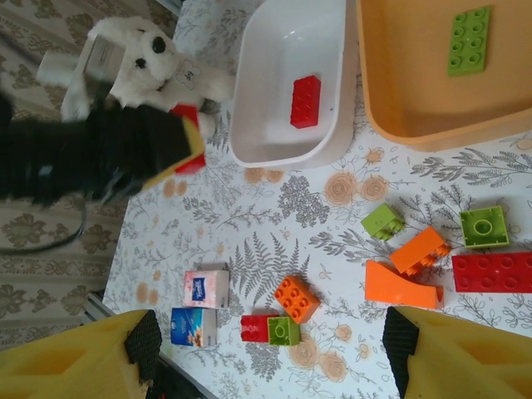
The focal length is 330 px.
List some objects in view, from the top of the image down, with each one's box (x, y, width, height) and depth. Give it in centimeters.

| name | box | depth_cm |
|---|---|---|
| orange plastic bin | [357, 0, 175, 151] | 35.1 |
| white plastic bin | [229, 0, 129, 170] | 48.2 |
| green toy brick | [447, 6, 44, 70] | 31.6 |
| white plush dog | [88, 17, 146, 120] | 45.2 |
| green toy brick | [362, 204, 43, 37] | 31.6 |
| green toy brick | [460, 206, 50, 42] | 27.6 |
| orange toy brick | [390, 227, 61, 49] | 28.9 |
| orange toy brick | [365, 260, 79, 49] | 30.5 |
| pink tissue pack | [183, 270, 46, 39] | 45.7 |
| orange toy brick | [274, 276, 46, 48] | 36.9 |
| green toy brick | [268, 317, 33, 29] | 37.9 |

